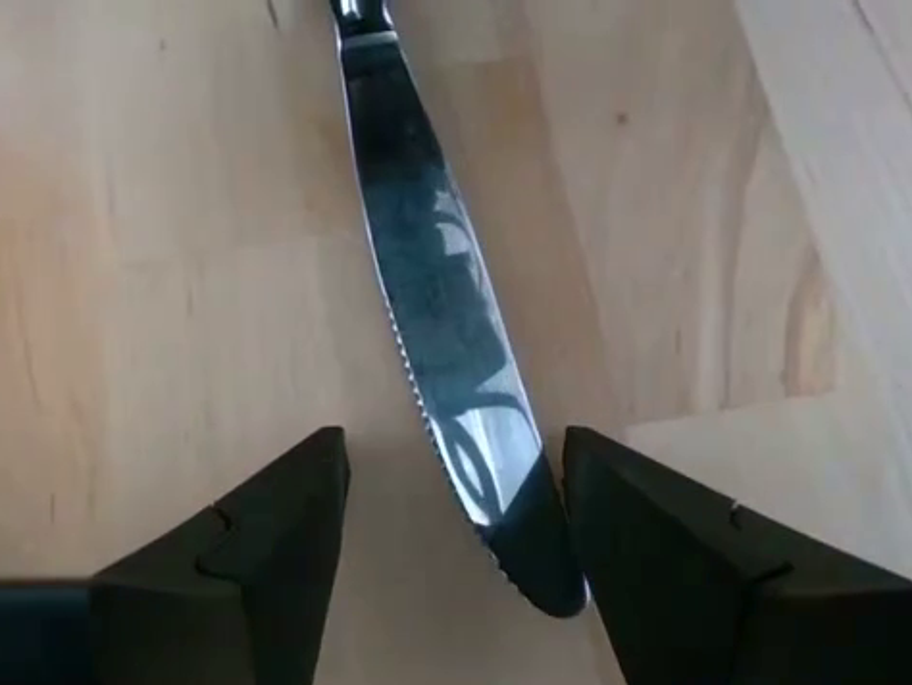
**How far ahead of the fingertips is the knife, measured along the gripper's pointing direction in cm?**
0.6 centimeters.

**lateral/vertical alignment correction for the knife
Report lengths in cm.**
Left 0.1 centimeters and up 2.1 centimeters.

